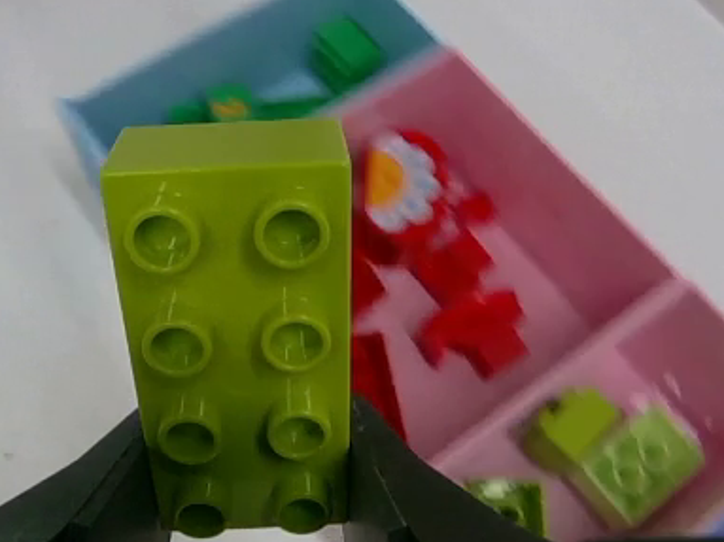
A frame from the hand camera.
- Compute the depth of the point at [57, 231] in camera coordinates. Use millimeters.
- 376 mm
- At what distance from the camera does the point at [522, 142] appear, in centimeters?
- 35.1 cm
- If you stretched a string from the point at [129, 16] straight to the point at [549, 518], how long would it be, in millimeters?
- 360 mm
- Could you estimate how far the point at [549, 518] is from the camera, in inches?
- 13.2 in
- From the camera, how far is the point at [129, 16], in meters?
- 0.442 m
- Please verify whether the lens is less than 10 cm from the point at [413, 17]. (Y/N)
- N
